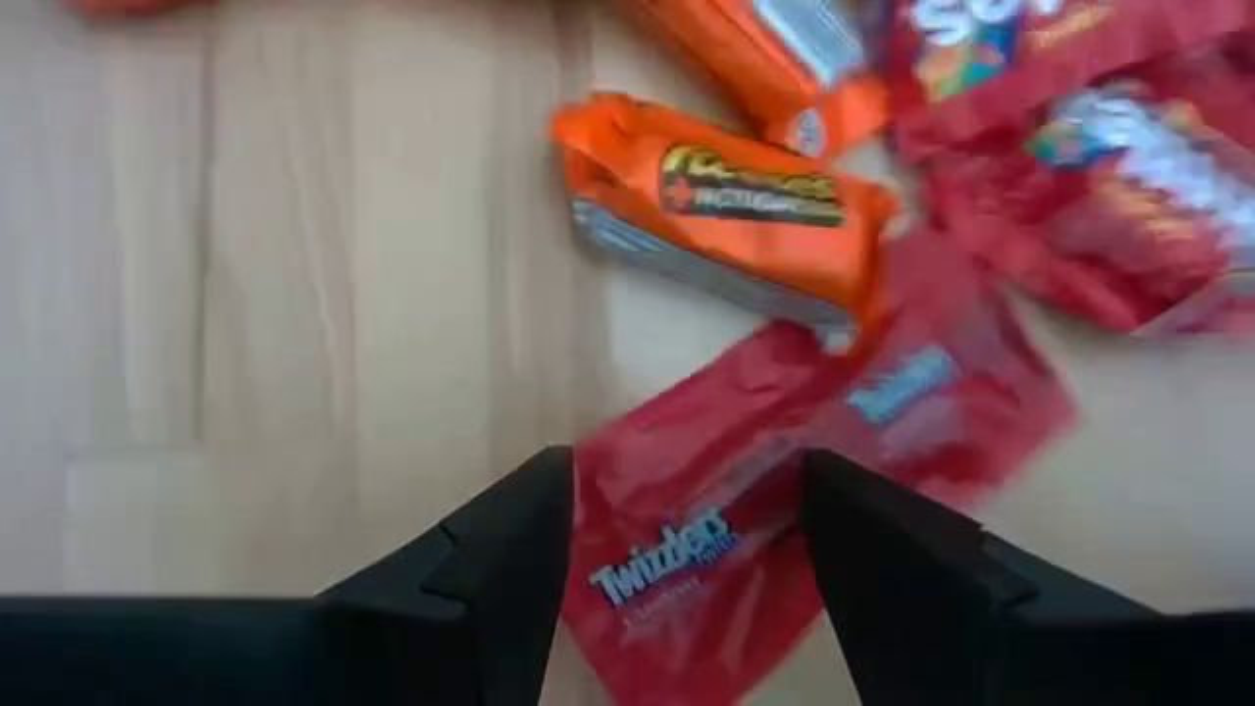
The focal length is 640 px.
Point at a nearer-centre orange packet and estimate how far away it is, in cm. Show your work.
Position in the image: (726, 212)
Endpoints: (560, 149), (878, 274)
Apparent span = √((878 − 560)² + (274 − 149)²) = 342 px
True span ≈ 6.2 cm
Distance = focal length × true span / apparent span = 640 × 6.2 / 342 = 11.6 cm
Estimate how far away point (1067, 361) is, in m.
0.14
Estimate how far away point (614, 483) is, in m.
0.12
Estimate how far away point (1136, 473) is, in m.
0.14
